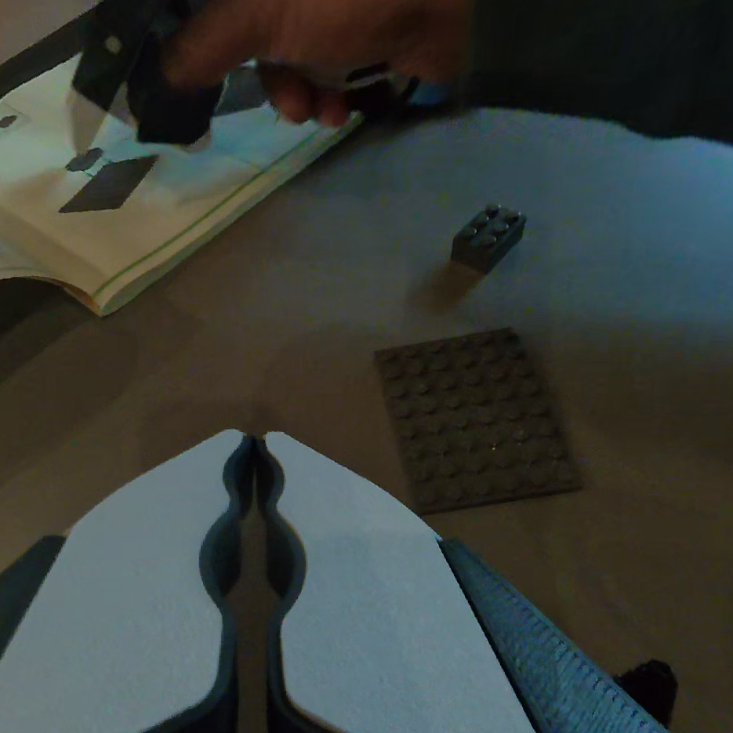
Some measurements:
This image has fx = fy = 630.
Find the depth of point column 1, row 558. (in cm) Roughly is fine. Leave out the unit.
18
I want to know how far the grey table seen at column 730, row 461 is from the camera. (in cm) Roughly is fine. Leave out the unit.
20
which is nearer, point column 390, row 720 or point column 513, row 537
point column 390, row 720
